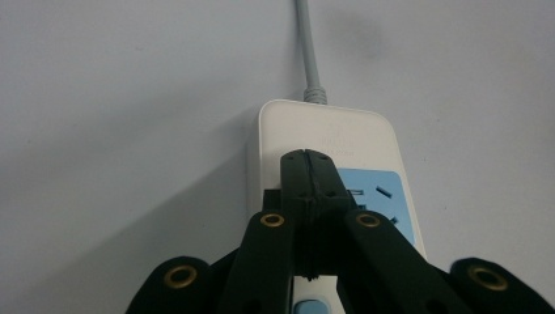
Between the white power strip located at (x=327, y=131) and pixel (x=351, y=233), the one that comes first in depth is pixel (x=351, y=233).
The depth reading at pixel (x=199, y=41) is 16.5 cm.
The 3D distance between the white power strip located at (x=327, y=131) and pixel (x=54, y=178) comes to 11.6 cm.
